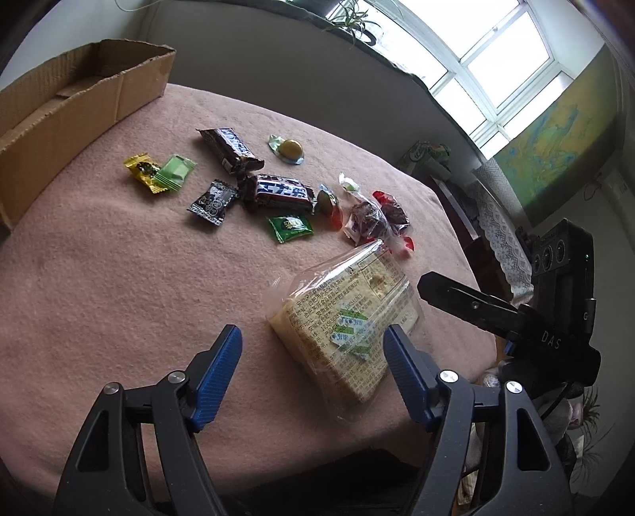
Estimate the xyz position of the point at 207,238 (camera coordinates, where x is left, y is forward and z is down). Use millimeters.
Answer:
(73, 159, -18)

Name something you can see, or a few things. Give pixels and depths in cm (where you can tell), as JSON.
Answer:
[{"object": "plant", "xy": [349, 24]}, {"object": "lace cloth", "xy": [495, 234]}, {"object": "jelly cup", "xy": [289, 149], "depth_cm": 25.6}, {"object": "bag", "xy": [429, 155], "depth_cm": 82.9}, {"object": "open cardboard box", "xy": [71, 99]}, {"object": "pink cloth", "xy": [118, 278], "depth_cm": 11.1}]

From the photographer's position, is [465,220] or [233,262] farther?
[465,220]

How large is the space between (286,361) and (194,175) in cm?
16.5

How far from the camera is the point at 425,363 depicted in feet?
0.272

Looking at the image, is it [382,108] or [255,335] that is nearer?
[255,335]

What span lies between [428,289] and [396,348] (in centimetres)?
5.7

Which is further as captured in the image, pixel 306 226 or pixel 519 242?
pixel 519 242

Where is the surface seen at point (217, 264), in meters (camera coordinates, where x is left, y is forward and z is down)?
(0.064, 0.154, 0.000)

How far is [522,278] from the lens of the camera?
85.1 centimetres

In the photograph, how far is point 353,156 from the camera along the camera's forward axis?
0.361 metres

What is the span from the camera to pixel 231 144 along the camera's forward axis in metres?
0.196

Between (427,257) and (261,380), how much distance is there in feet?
0.921

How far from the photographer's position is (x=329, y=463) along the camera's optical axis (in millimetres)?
124

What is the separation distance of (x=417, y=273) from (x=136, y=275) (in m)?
0.286

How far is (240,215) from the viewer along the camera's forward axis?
0.188 m

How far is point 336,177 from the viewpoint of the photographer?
29.8 cm

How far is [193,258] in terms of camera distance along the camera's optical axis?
147 mm
